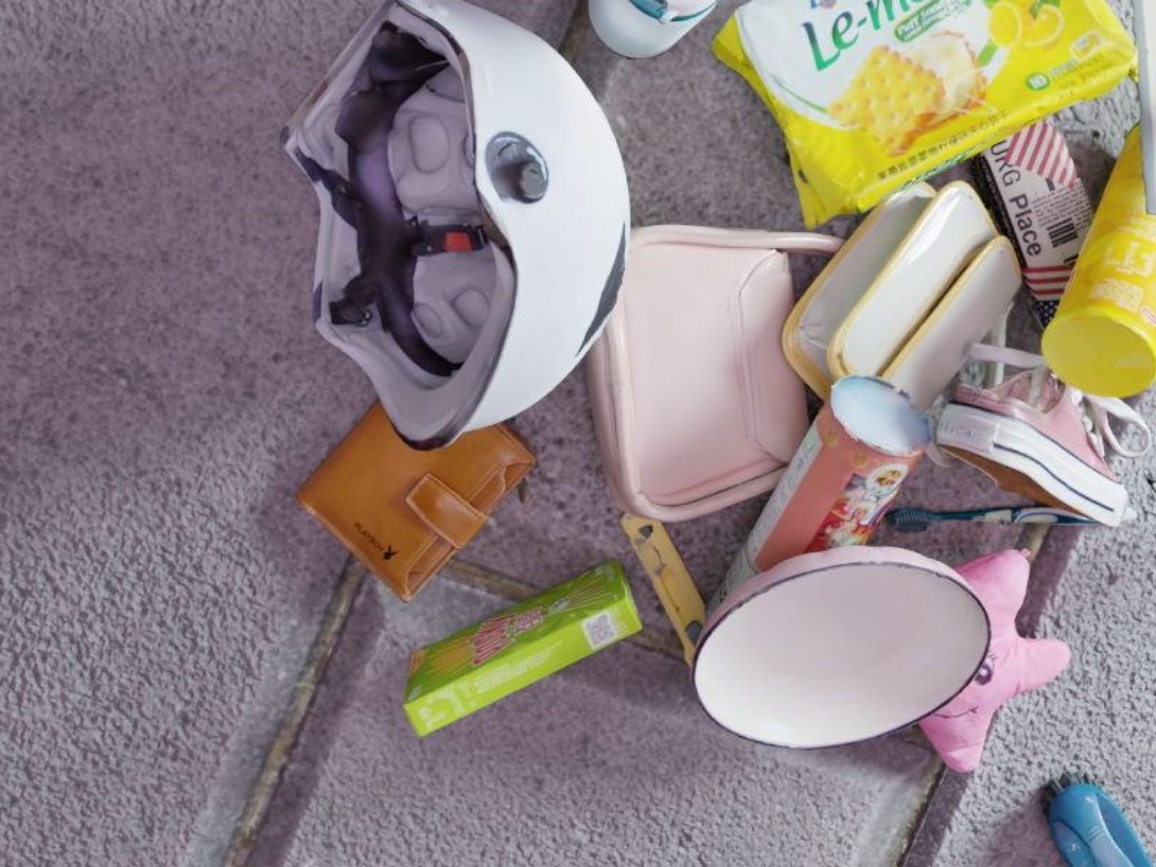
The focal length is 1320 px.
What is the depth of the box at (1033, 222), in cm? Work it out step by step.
Opposite edges: (973, 158), (1050, 320)
True size across the line of sight ≈ 12.6 cm
Size in pixels = √((1050 - 973)² + (320 - 158)²) = 179 px
Distance = focal length × true size / size in pixels = 1320 × 12.6 / 179 = 92.9 cm
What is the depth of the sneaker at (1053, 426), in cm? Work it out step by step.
Opposite edges: (937, 418), (1131, 515)
True size across the line of sight ≈ 14.2 cm
Size in pixels = √((1131 - 937)² + (515 - 418)²) = 217 px
Distance = focal length × true size / size in pixels = 1320 × 14.2 / 217 = 86.4 cm
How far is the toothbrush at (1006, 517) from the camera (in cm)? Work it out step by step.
Opposite edges: (887, 522), (1091, 519)
True size across the line of sight ≈ 14.8 cm
Size in pixels = √((1091 - 887)² + (522 - 519)²) = 204 px
Distance = focal length × true size / size in pixels = 1320 × 14.8 / 204 = 95.8 cm
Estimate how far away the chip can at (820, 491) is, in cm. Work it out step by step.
Opposite edges: (851, 374), (718, 605)
True size across the line of sight ≈ 17.2 cm
Size in pixels = √((851 - 718)² + (605 - 374)²) = 267 px
Distance = focal length × true size / size in pixels = 1320 × 17.2 / 267 = 85.0 cm
